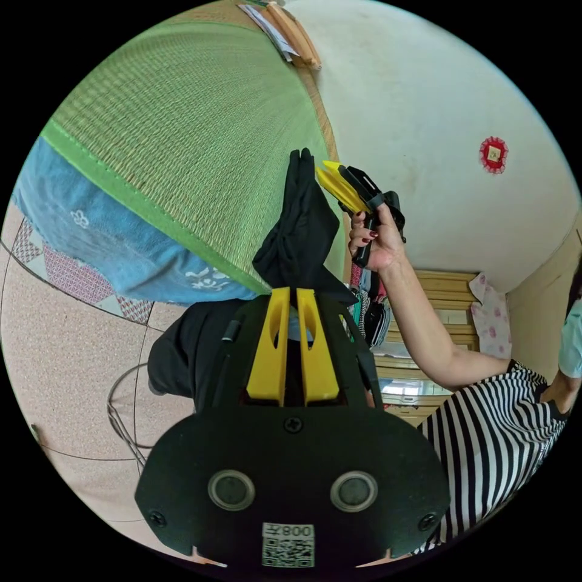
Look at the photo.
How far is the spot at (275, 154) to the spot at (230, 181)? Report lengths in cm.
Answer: 15.0 cm.
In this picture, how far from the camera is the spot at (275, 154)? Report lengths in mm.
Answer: 232 mm.
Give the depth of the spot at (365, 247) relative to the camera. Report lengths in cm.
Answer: 25.8 cm.
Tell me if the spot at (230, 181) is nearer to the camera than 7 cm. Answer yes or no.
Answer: No.
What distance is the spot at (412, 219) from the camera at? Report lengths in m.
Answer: 1.073 m.
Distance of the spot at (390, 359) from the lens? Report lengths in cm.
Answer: 143.3 cm.
